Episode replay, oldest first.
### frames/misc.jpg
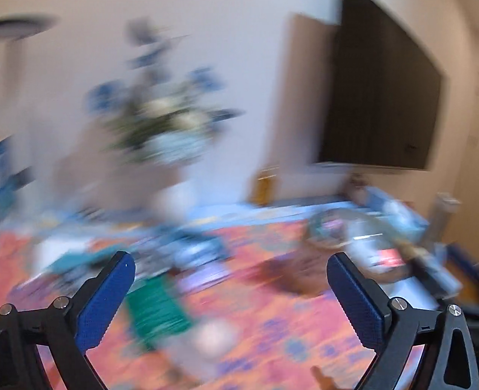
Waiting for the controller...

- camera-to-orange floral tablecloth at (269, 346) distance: 28.5 centimeters
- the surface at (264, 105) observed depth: 55.4 centimeters
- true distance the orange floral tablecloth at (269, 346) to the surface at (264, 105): 52.0 centimeters
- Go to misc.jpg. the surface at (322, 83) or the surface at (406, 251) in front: The surface at (406, 251)
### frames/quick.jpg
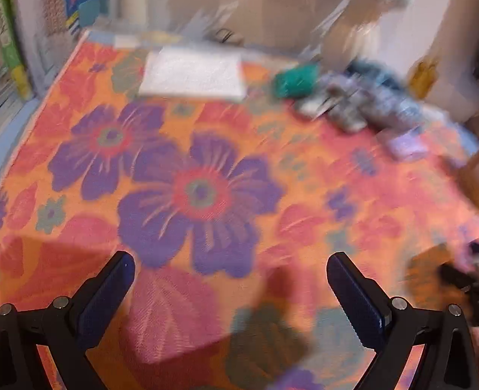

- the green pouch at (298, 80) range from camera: 22.3 centimeters
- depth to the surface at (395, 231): 16.3 centimeters
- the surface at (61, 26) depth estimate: 16.9 centimeters
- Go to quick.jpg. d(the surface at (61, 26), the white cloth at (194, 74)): 20.6 centimeters
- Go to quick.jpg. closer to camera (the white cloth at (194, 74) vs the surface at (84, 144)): The surface at (84, 144)
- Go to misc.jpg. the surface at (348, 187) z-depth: 80.3 centimeters
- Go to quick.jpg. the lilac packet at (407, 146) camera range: 21.0 centimeters
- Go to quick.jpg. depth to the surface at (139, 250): 12.2 centimeters
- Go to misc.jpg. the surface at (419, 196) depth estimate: 132.2 centimeters
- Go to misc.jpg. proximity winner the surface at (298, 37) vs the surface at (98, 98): The surface at (98, 98)
